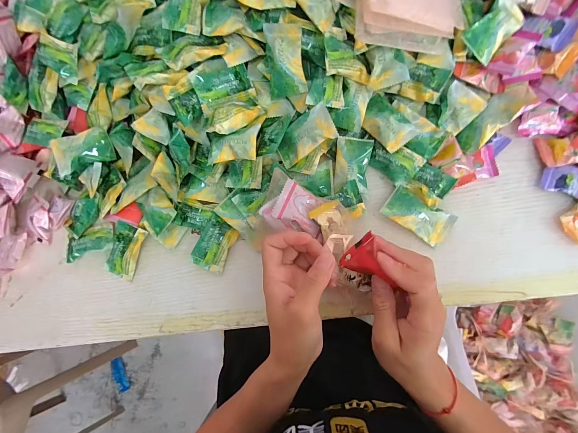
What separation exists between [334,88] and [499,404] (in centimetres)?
107.9

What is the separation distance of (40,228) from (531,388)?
1206mm

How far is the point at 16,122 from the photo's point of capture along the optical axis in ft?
1.12

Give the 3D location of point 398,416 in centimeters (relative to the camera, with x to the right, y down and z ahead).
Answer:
(10.7, 19.6, 27.2)

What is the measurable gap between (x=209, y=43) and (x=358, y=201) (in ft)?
0.76

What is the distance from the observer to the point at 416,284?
21.9 cm

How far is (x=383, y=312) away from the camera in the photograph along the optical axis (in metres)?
0.25

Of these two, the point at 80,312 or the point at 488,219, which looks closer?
the point at 488,219

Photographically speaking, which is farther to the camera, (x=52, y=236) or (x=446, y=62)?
(x=52, y=236)

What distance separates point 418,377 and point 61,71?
0.48 metres

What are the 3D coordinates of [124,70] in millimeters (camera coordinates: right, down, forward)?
(-169, -151, 287)

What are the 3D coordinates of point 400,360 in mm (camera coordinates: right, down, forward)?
(97, 125, 241)

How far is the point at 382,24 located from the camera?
0.27 meters

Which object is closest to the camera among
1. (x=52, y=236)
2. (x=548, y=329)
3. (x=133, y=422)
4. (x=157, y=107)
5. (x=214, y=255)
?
(x=157, y=107)

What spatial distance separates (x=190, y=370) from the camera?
108.9cm

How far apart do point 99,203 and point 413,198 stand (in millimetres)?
371

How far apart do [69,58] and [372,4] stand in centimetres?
32.3

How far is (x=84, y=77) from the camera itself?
1.049ft

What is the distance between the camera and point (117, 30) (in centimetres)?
28.3

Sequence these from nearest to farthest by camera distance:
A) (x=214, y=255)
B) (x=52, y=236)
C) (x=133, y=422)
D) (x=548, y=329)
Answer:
1. (x=214, y=255)
2. (x=52, y=236)
3. (x=548, y=329)
4. (x=133, y=422)

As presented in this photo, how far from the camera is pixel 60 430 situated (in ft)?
3.65

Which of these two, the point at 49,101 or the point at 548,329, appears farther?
the point at 548,329

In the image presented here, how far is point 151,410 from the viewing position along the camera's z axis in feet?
3.58
